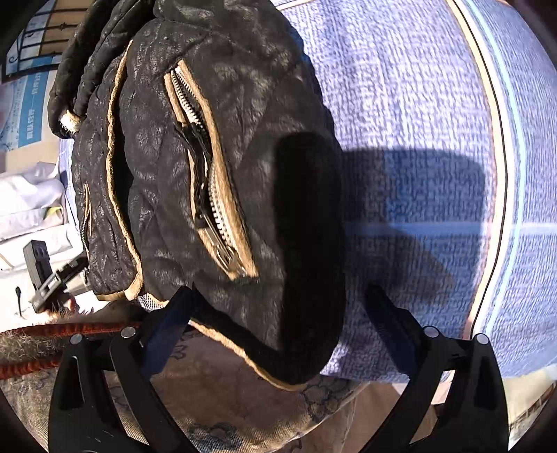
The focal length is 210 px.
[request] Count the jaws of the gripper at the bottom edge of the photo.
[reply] Two jaws.
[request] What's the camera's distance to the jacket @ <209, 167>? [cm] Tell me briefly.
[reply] Estimated at 8.8 centimeters.
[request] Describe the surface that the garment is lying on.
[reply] It is lying on a blue woven fabric with pale and dark stripes.
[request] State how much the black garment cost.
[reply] Can't tell its price from the photo.
